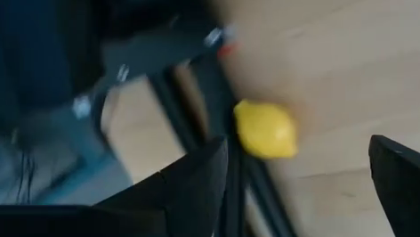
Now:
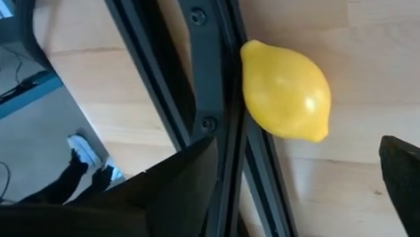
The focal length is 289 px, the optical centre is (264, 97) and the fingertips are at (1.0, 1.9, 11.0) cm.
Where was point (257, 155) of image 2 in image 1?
[256, 175]
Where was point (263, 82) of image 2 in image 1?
[251, 126]
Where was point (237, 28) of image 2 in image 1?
[231, 96]
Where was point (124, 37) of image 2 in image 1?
[163, 111]
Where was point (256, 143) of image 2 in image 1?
[254, 167]
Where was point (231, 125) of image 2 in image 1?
[234, 159]
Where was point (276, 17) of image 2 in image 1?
[253, 84]
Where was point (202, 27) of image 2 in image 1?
[210, 98]
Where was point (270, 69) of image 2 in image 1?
[254, 117]
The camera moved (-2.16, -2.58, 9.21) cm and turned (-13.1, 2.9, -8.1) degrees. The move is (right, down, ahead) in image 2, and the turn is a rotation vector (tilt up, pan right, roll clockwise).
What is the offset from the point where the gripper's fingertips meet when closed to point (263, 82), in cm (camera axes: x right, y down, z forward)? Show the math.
In image 1: (251, 126)
Lens distortion: small
Without the rotation = (251, 126) rotated by (13.1, -2.9, 8.1) degrees = (237, 57)
Disparity in x = 237 − 263 = -26 px
Pixels from centre = 237 − 264 = -27 px
Depth = (focal length × move right − pixels from centre × move ahead) / disparity = (289 × (-2.16) − (-27) × 9.21) / (-26) = (-624.24 − (-248.67)) / (-26) = -375.57 / (-26) = 14.4 cm
Right of the camera = (x − centre x) × depth / focal length = (263 − 264) × 14.4 / 289 = 0.0 cm
Down from the camera = (y − centre y) × depth / focal length = (82 − 97) × 14.4 / 289 = -0.7 cm
From the fingertips = (right, down, depth) − fingertips = (0.0, -0.7, 14.4) − (1.0, 1.9, 11.0) = (-1.0, -2.6, 3.4) cm
If I closed now, would that point be between the fingertips? no
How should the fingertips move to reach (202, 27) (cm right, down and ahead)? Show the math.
In image 1: (210, 98)
Lens distortion: small
Without the rotation = (210, 98) rotated by (13.1, -2.9, 8.1) degrees = (198, 22)
Disparity in y = 22 − 27 = -5 px, too small to triangulate
Estimated depth ≈ 13.8 cm
Right of the camera = (x − centre x) × depth / focal length = (202 − 264) × 13.8 / 289 = -3.0 cm
Down from the camera = (y − centre y) × depth / focal length = (27 − 97) × 13.8 / 289 = -3.3 cm
From the fingertips = (right, down, depth) − fingertips = (-3.0, -3.3, 13.8) − (1.0, 1.9, 11.0) = (-4.0, -5.2, 2.8) cm
If I closed now, would that point be between the fingertips? no
